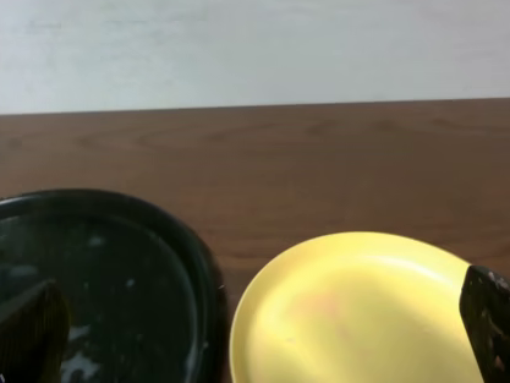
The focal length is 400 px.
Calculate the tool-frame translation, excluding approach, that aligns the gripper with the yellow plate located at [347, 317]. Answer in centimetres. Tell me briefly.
You'd move 6.5 centimetres to the right and 14.1 centimetres down.
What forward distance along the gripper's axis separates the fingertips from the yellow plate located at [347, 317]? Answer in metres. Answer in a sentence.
Along the tool axis, the yellow plate located at [347, 317] sits beyond the tool tip by 0.133 metres.
